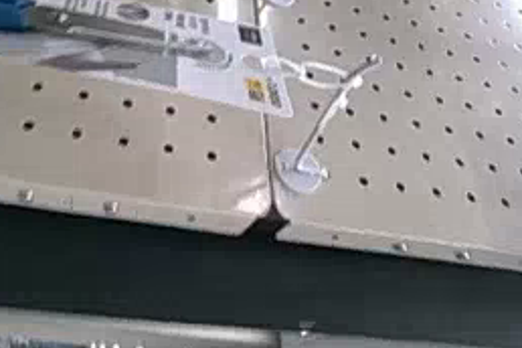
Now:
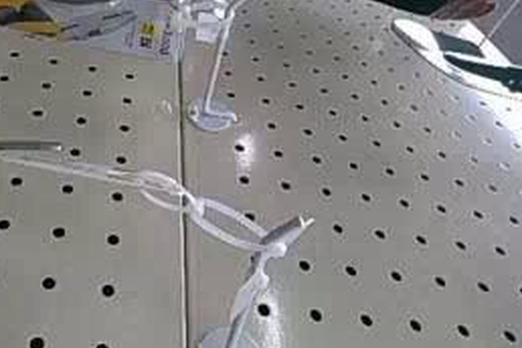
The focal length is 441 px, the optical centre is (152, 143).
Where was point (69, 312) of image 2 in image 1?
[187, 131]
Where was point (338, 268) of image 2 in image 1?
[374, 115]
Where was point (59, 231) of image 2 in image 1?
hidden
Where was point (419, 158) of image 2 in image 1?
[447, 38]
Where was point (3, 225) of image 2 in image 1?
hidden
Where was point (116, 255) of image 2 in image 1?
hidden
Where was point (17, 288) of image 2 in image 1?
[149, 113]
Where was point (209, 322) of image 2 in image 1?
[282, 144]
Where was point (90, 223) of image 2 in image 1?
hidden
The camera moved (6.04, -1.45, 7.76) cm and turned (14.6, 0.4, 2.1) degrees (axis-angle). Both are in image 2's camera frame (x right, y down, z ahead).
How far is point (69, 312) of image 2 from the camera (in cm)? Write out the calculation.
Match in image 1: (187, 131)
Lens distortion: small
Corrected for the turn = (187, 131) rotated by (-14.6, -0.4, -2.1) degrees = (186, 244)
Shift in x = 186 - 69 = 117 px
Pixels from centre = 186 - 152 = 34 px
Depth = (focal length · move right - pixels from centre · move ahead) / shift = (441 · 6.04 - 34 · 7.76) / 117 = (2663.64 - 263.84) / 117 = 2399.8 / 117 = 20.5 cm
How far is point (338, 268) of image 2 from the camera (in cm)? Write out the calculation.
Match in image 1: (374, 115)
Lens distortion: small
Corrected for the turn = (374, 115) rotated by (-14.6, -0.4, -2.1) degrees = (374, 220)
Shift in y = 220 - 268 = -48 px
Pixels from centre = 220 - 143 = 77 px
Depth = (focal length · move down - pixels from centre · move ahead) / shift = (441 · (-1.45) - 77 · 7.76) / (-48) = (-639.45 - 597.52) / (-48) = -1236.97 / (-48) = 25.8 cm
